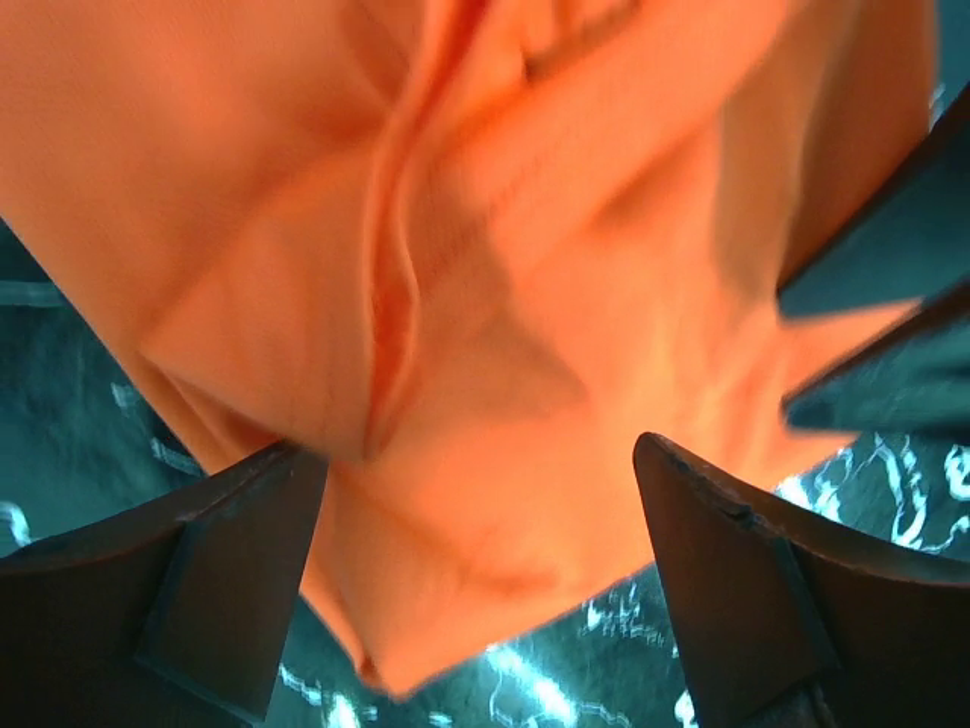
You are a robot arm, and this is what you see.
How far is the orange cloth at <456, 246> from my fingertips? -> roughly 5.0 cm
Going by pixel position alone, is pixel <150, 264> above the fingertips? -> yes
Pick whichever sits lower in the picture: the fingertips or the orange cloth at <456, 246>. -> the fingertips
